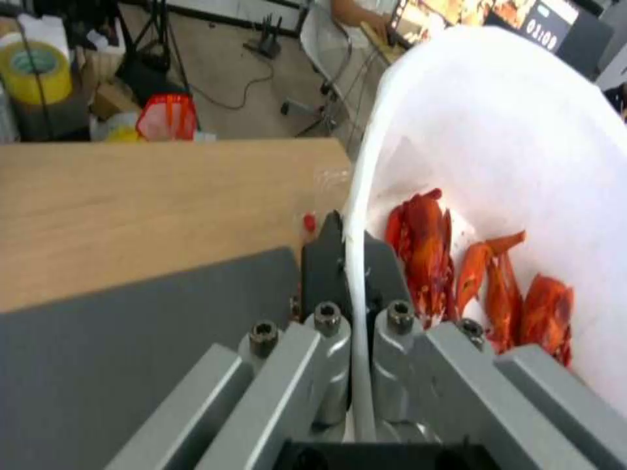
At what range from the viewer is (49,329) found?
1.299 feet

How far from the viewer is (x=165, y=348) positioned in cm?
43.9

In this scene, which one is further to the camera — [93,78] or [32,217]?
[93,78]

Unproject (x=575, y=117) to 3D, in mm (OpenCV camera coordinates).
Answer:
(156, -53, 186)

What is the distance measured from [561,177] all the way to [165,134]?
1.534 m

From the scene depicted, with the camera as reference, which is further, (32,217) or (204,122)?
(204,122)

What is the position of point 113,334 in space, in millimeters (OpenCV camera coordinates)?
(-267, 99, 422)

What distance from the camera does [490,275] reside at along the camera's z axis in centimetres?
22.1

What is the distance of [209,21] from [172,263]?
2602 millimetres

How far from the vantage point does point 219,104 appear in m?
2.095

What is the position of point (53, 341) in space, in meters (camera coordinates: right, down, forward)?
(-0.324, 0.099, 0.391)

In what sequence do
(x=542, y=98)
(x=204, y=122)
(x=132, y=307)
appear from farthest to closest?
(x=204, y=122)
(x=132, y=307)
(x=542, y=98)

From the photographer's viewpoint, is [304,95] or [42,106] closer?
[42,106]

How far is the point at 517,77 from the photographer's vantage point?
0.598ft

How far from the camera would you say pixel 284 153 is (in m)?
0.771

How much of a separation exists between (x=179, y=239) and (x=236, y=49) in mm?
2346

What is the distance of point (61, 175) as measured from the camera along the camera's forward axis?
1.668ft

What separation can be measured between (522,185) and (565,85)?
5.1 centimetres

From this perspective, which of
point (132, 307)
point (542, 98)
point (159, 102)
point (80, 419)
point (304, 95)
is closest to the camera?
point (542, 98)

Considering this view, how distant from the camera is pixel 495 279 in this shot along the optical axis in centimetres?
21.8

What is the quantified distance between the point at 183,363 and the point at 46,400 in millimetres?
149

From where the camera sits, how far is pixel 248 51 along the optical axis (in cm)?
260.4

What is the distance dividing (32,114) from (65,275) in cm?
45.3
